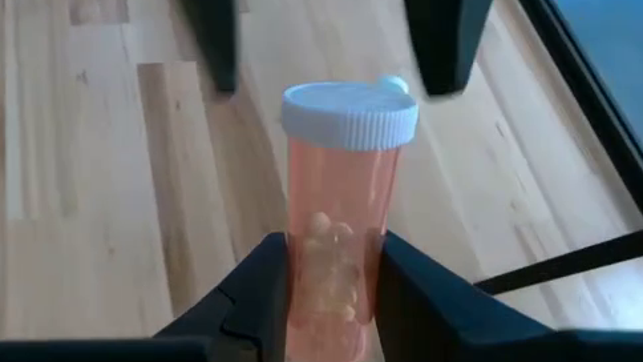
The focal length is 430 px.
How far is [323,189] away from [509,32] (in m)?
0.445

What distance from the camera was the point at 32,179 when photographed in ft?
0.851

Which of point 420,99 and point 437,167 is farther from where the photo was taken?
point 420,99

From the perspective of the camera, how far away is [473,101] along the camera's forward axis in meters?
0.402

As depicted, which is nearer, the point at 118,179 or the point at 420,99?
the point at 118,179

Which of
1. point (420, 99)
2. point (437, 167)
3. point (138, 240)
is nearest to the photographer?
point (138, 240)

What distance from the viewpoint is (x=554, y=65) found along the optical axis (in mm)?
458

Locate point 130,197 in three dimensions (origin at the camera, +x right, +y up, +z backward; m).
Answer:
(-0.125, -0.011, -0.274)

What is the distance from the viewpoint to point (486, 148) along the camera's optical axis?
38.4 centimetres

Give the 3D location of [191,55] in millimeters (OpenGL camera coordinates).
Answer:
(-102, 99, -331)

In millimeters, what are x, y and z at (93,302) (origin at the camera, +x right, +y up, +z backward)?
(-134, -72, -244)

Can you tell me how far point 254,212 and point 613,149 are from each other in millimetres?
353

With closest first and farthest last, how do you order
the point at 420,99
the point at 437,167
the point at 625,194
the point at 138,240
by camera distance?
the point at 138,240, the point at 437,167, the point at 420,99, the point at 625,194

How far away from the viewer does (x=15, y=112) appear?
10.71 inches

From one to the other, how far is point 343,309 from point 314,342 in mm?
11

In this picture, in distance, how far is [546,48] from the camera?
1.525ft

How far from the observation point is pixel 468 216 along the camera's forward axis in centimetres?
35.0

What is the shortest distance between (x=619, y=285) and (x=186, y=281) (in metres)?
0.343

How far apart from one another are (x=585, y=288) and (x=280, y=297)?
1.160ft

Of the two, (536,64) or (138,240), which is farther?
(536,64)

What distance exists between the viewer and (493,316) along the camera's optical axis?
6.6 cm

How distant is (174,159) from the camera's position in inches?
11.56

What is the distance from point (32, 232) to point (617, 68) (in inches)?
89.96
